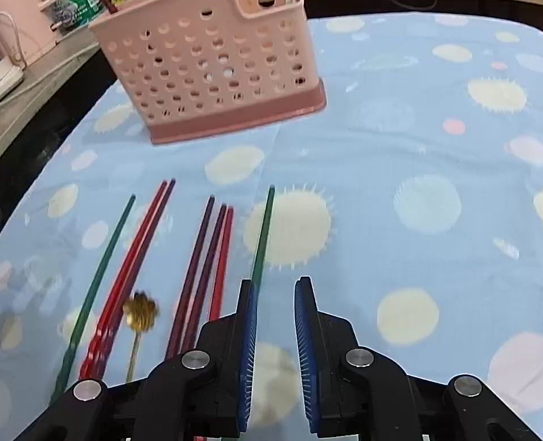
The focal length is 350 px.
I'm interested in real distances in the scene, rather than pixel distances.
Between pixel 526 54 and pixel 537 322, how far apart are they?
331 millimetres

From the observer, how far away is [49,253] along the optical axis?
0.291 meters

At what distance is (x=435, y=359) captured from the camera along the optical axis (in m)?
0.162

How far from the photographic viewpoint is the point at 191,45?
0.258 m

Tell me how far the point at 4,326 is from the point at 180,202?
0.694ft

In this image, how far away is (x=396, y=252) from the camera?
0.206m

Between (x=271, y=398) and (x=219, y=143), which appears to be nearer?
(x=271, y=398)

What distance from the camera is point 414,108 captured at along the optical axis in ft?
0.918

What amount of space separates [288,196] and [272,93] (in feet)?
0.340

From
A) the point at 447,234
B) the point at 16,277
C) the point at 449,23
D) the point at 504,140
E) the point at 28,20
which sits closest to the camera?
the point at 447,234

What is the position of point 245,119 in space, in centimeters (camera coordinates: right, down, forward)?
(-2.4, -9.4, 31.9)

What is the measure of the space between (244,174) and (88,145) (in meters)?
0.240

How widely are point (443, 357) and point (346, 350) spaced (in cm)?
11.3

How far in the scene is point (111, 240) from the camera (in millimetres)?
274

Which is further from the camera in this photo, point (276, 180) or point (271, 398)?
point (276, 180)

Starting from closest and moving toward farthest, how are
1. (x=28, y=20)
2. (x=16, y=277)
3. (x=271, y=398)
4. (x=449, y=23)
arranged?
(x=271, y=398), (x=16, y=277), (x=449, y=23), (x=28, y=20)

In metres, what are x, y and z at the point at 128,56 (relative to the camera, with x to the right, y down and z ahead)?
(-0.126, -0.143, 0.268)

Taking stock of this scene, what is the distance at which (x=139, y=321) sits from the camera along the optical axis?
221 millimetres

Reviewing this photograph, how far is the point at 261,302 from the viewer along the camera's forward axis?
0.212 m

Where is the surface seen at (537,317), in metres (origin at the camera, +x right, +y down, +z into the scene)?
(0.149, 0.057, 0.153)

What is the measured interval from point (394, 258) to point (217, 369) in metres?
0.154

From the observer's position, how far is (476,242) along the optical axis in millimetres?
192

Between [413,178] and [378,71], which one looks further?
[378,71]
